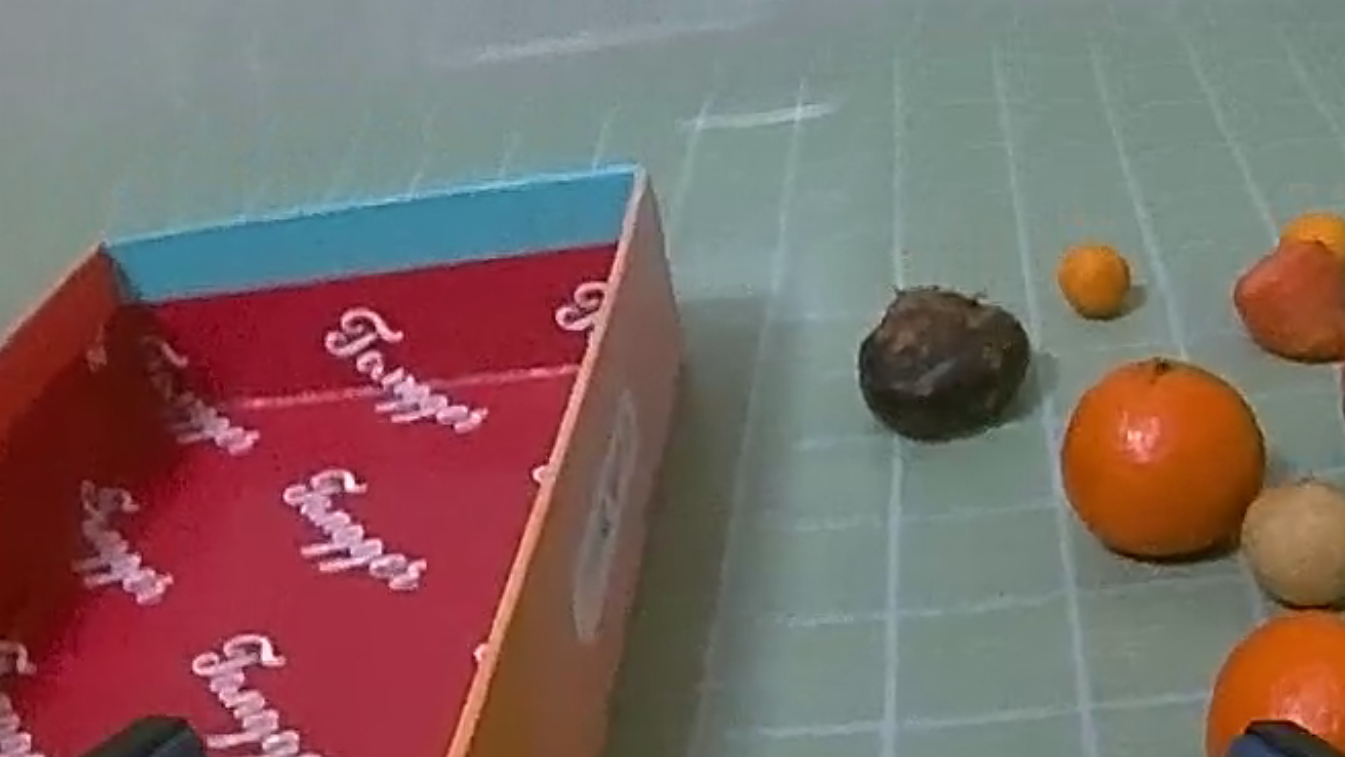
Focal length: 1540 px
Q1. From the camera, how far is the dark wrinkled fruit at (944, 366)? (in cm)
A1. Relative to the camera, the dark wrinkled fruit at (944, 366) sits at a depth of 35.4 cm.

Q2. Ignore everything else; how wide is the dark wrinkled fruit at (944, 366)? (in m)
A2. The true width of the dark wrinkled fruit at (944, 366) is 0.040 m.

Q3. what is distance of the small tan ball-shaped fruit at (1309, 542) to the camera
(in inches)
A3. The small tan ball-shaped fruit at (1309, 542) appears at a camera distance of 10.7 in.

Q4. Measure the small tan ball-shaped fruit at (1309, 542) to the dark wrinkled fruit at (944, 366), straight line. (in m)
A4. A string stretched from the small tan ball-shaped fruit at (1309, 542) to the dark wrinkled fruit at (944, 366) would measure 0.106 m.

